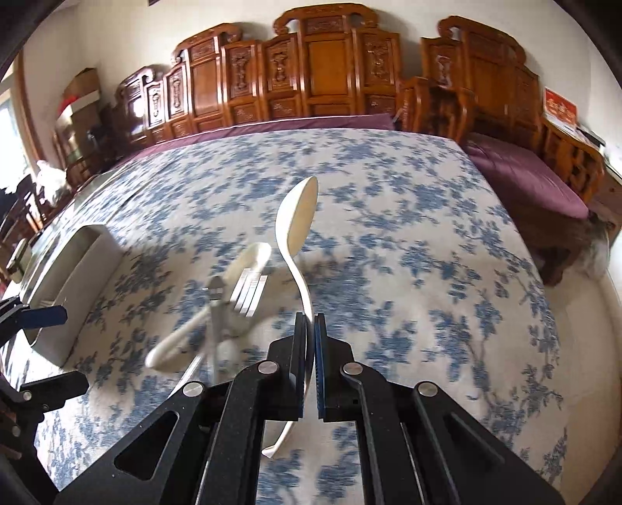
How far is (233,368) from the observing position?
0.531 ft

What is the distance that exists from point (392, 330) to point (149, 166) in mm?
735

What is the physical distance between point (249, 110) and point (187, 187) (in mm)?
971

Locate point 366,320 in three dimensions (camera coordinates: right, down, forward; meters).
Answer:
(0.044, 0.045, 0.179)

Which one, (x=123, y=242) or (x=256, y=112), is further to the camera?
(x=256, y=112)

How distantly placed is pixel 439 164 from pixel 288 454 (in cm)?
44.7

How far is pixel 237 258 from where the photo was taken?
23.9cm

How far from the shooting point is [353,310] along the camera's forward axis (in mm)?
187

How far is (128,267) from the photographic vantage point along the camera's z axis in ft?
0.836

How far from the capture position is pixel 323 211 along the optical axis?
0.278 m

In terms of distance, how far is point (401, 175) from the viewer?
0.326m

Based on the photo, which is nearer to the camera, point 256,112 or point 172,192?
point 172,192

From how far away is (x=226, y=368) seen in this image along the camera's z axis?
6.40 inches

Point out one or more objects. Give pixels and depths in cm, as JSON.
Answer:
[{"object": "large white ladle spoon", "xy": [297, 217], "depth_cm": 14.4}]

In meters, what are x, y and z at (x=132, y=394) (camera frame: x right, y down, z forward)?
(-0.155, 0.116, 0.143)

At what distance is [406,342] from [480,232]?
176 millimetres

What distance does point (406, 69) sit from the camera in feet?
2.584

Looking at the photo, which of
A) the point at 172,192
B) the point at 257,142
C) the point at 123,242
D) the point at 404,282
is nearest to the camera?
the point at 404,282
